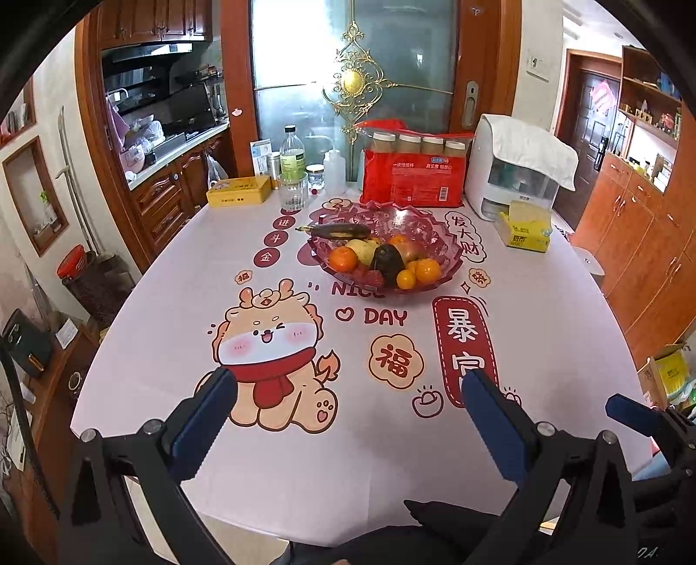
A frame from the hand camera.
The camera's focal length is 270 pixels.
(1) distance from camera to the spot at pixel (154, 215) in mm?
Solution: 1218
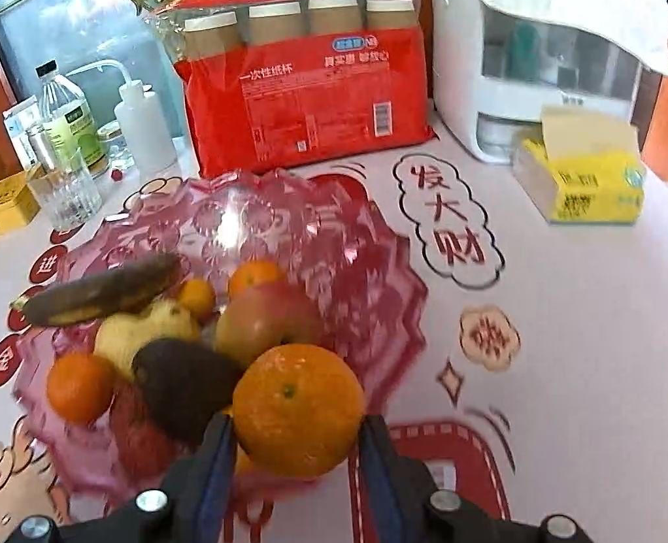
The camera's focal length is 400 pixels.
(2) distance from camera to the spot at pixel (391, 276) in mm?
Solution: 249
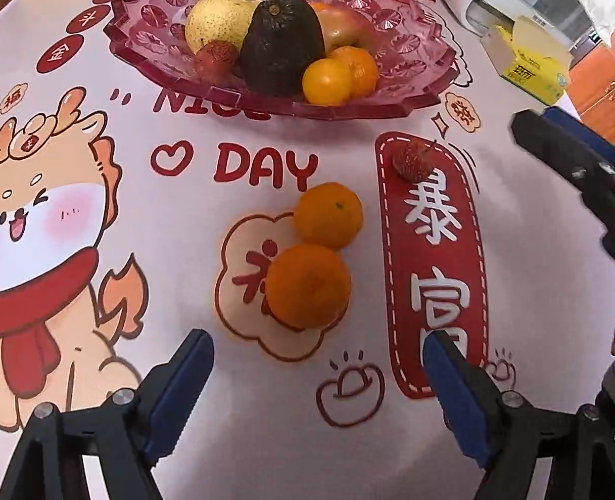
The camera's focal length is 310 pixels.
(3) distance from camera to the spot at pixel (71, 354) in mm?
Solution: 140
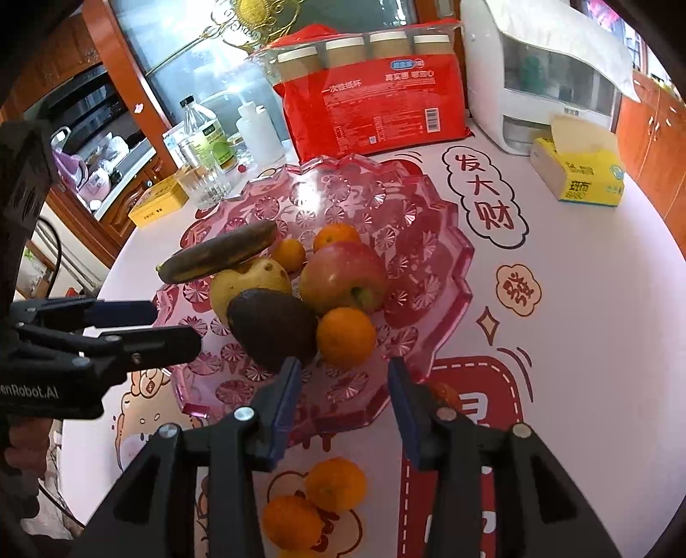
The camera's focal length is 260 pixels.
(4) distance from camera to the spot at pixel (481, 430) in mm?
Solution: 69
